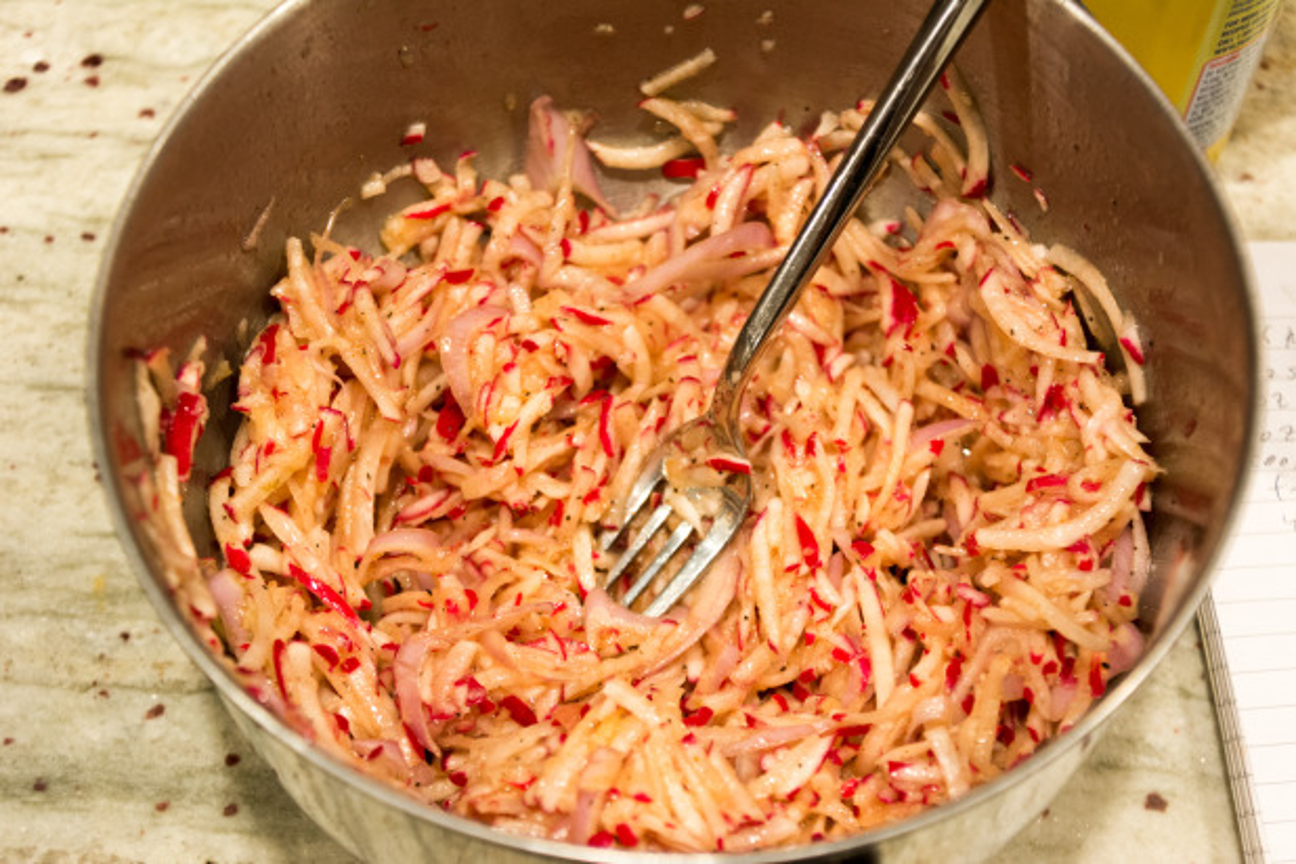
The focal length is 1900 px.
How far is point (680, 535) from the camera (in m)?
0.35
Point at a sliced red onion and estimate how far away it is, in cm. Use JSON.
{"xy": [703, 256], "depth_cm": 36.9}
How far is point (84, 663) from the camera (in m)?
0.36
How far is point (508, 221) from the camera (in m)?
0.38
